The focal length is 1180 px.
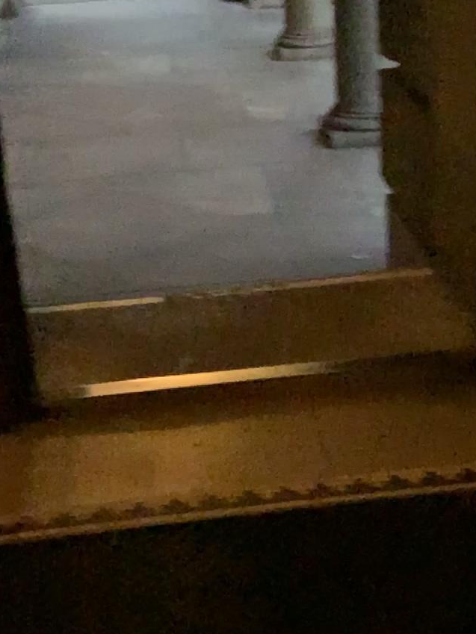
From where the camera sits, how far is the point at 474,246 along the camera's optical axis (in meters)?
3.06

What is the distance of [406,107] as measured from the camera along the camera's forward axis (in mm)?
3871

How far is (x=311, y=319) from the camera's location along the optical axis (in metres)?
3.37

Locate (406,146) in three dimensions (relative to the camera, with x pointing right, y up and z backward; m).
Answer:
(0.56, 0.57, -3.90)

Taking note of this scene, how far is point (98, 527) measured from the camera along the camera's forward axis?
2.56m

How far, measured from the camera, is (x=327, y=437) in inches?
111

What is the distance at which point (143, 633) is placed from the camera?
88.4 inches

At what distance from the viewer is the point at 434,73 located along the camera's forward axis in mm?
3223

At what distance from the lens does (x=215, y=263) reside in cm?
444

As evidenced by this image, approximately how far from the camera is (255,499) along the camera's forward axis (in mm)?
2625
